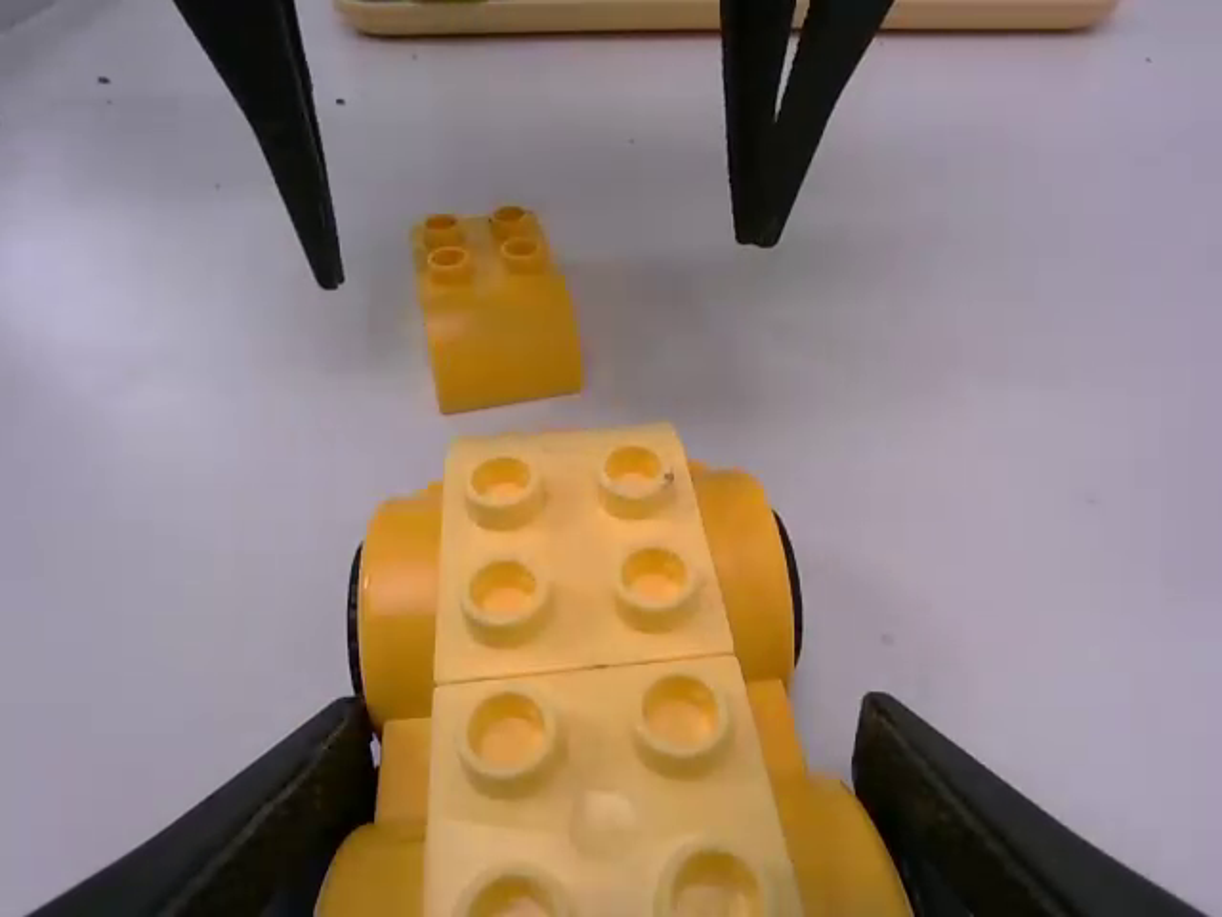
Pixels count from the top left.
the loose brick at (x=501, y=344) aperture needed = 31 millimetres
